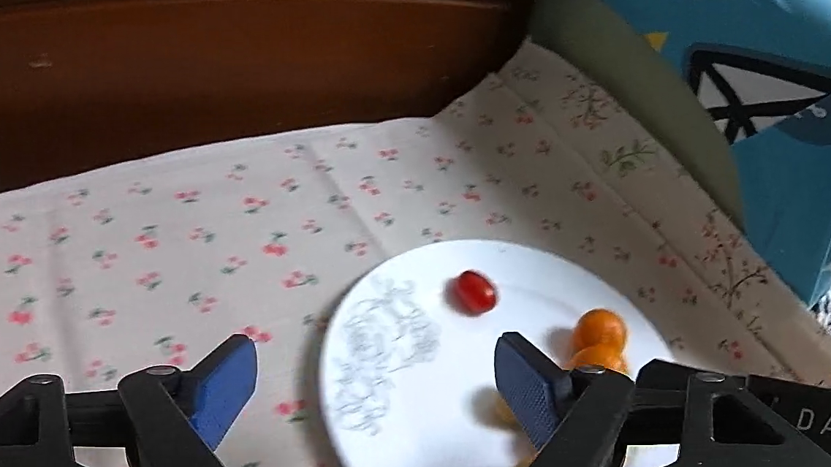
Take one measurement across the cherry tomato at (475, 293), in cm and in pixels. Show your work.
Real size ≈ 2.7 cm
Opposite edges: (458, 276), (491, 309)
Apparent size = √((491 - 458)² + (309 - 276)²) = 47 px
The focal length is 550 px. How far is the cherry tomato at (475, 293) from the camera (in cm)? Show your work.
Depth = focal length × real size / apparent size = 550 × 2.7 / 47 = 31.6 cm
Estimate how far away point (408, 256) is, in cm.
31.5
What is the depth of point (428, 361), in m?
0.27
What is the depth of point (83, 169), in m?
0.38
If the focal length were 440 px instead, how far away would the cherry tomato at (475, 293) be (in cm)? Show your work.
Depth = focal length × real size / apparent size = 440 × 2.7 / 47 = 25.3 cm
